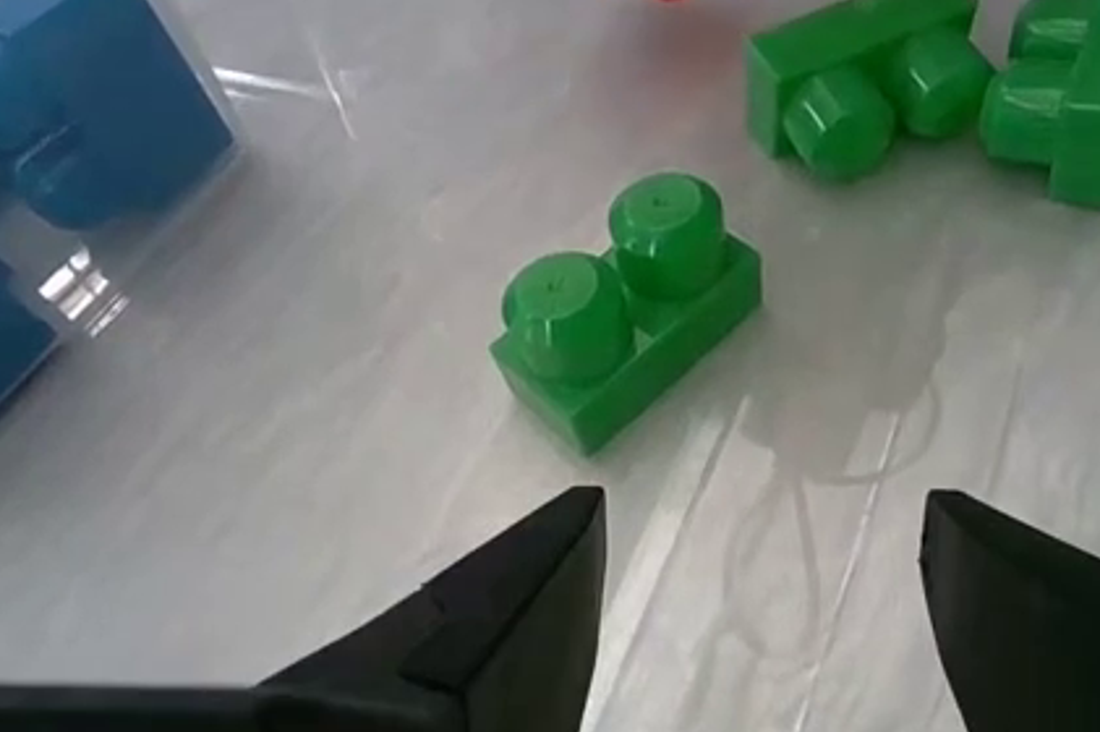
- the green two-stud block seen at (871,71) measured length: 65 mm
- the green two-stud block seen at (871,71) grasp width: 43 mm
